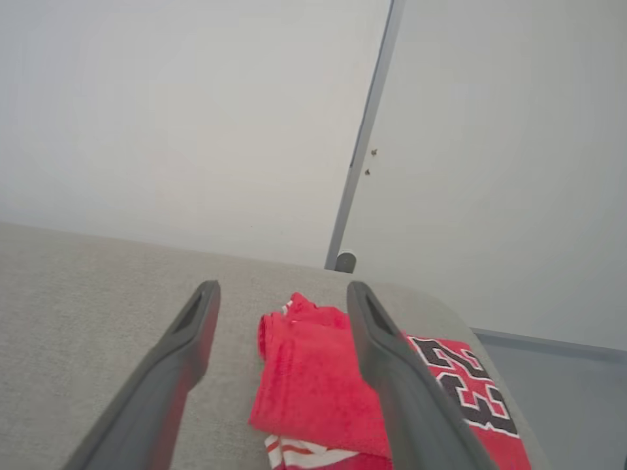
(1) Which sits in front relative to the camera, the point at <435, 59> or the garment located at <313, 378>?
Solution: The garment located at <313, 378>.
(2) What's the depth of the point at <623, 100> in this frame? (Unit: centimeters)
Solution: About 63.0 cm.
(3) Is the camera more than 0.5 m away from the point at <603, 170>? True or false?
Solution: True.
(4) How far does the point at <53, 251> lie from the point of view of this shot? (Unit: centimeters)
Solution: About 35.7 cm.
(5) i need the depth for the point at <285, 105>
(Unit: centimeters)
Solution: About 50.5 cm.
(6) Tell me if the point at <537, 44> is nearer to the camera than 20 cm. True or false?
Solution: False.
